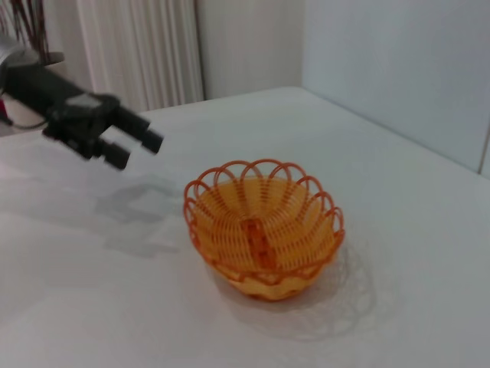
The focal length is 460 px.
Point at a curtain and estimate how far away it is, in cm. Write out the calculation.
Pixel: (138, 54)
Edges: (86, 57), (198, 47)
Size in the image = sqrt((198 - 86)^2 + (57 - 47)^2) = 112 px
Physical size: about 39.1 cm
Distance from the camera = focal length * physical size / size in the image = 460 * 39.1 / 112 = 160.6 cm
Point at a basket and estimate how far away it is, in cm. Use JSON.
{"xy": [264, 231], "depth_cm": 42.3}
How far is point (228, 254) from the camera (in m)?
0.395
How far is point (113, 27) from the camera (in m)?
1.573
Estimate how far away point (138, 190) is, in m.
0.516
